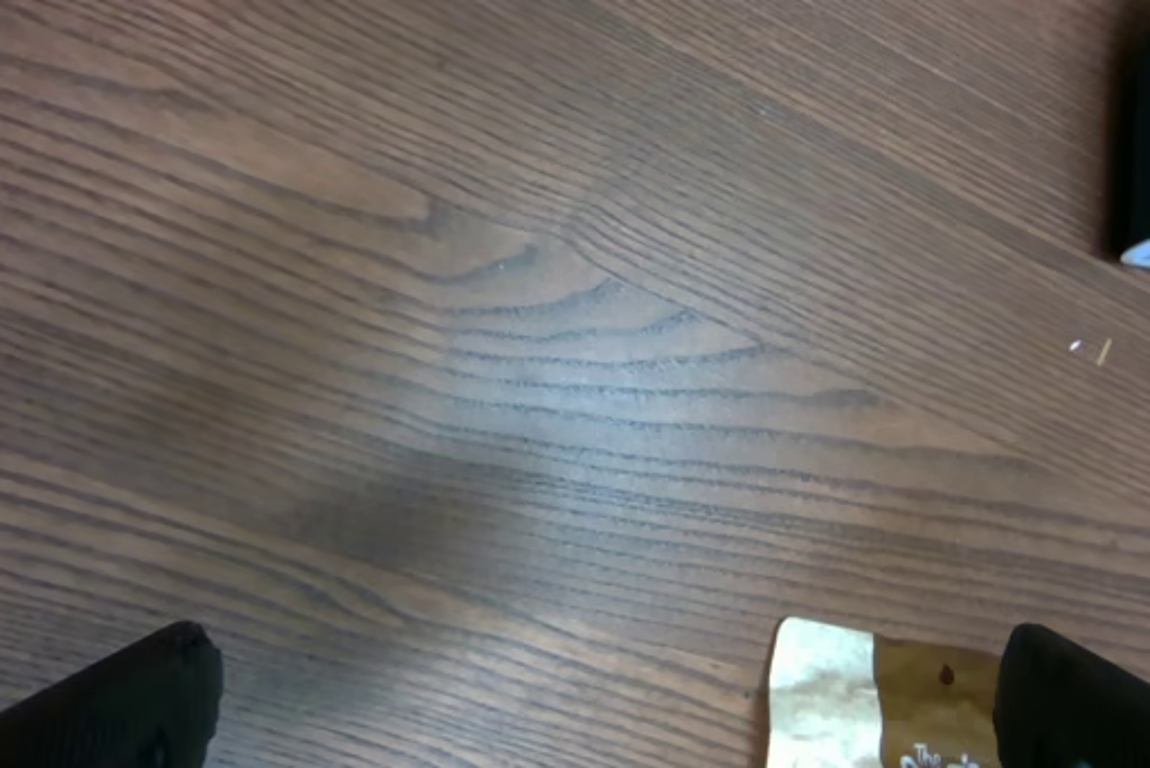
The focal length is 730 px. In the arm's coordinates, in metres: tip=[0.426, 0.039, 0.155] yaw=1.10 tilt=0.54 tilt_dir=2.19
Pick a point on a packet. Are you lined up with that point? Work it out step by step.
Packet: pixel (883, 735)
Going straight down, the gripper lands at: (469, 510)
Gap right in the picture ≈ 0.154 m
Gap up in the picture ≈ -0.086 m
Picture right, in the arm's axes = (cos(yaw), sin(yaw)) = (cos(1.10), sin(1.10)) = (0.454, 0.891)
Picture up, in the arm's axes = (-sin(yaw), cos(yaw)) = (-0.891, 0.454)
Move = gap right × picture right + gap up × picture up = 0.154 × (0.454, 0.891) + (-0.086) × (-0.891, 0.454) = (0.147, 0.098) m
Goal = tip + move = (0.426, 0.039) + (0.147, 0.098) = (0.573, 0.137) m
Length of the move = √(0.147² + 0.098²) = 0.177 m
Lined up (within 0.02 m)? 0.177 ≥ 0.02, so no
